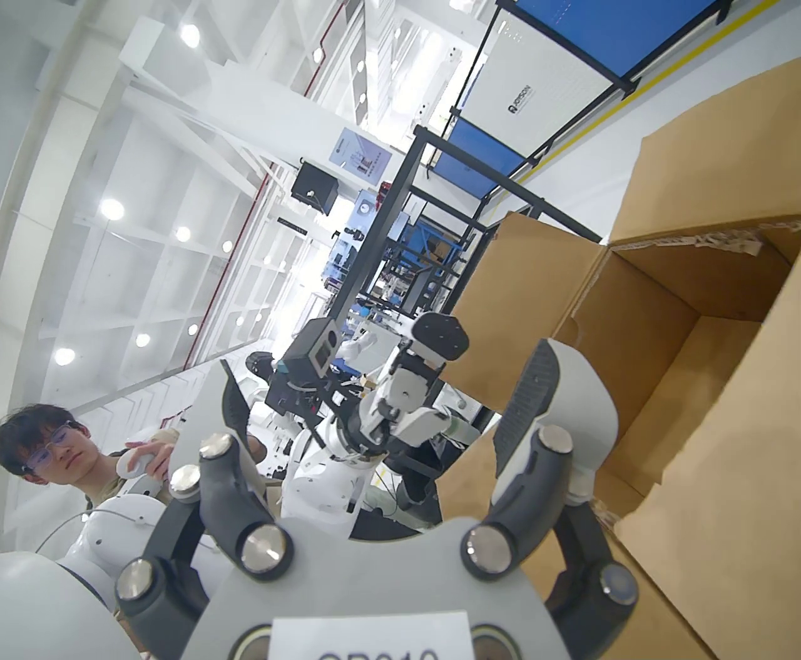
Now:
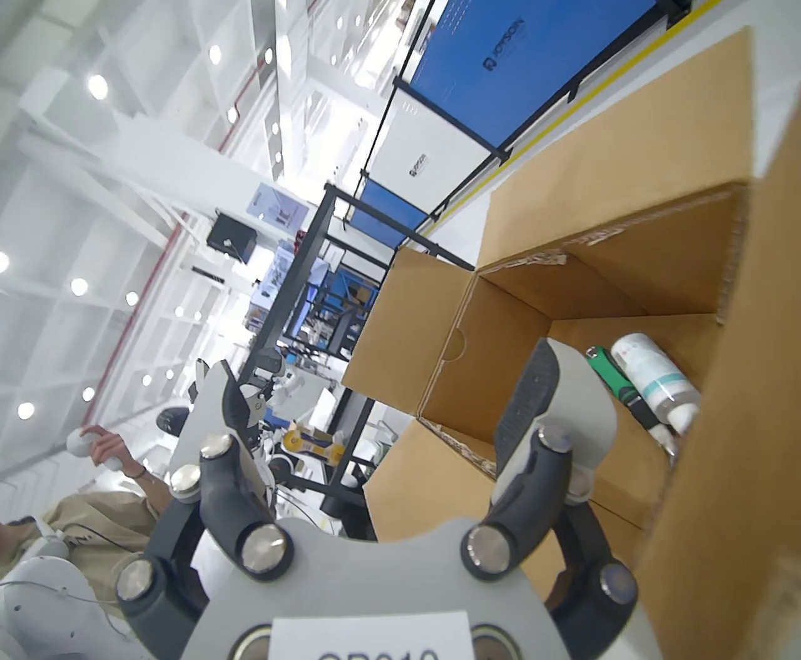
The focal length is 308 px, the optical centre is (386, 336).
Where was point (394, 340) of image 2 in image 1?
[491, 322]
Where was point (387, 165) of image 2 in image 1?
[483, 100]
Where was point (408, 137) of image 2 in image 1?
[505, 68]
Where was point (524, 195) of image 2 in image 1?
[701, 147]
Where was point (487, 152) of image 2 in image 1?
[607, 82]
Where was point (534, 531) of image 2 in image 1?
on the gripper
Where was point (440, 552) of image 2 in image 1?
on the gripper
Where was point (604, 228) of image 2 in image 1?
out of view
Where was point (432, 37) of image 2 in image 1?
out of view
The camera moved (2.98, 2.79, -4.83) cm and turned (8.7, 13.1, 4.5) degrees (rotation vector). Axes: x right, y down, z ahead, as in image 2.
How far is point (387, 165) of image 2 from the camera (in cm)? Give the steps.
In image 1: (483, 100)
Lens distortion: too large to triangulate
Depth ≈ 335.0 cm
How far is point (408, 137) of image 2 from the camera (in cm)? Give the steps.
In image 1: (505, 68)
Lens distortion: too large to triangulate
Depth ≈ 289.8 cm
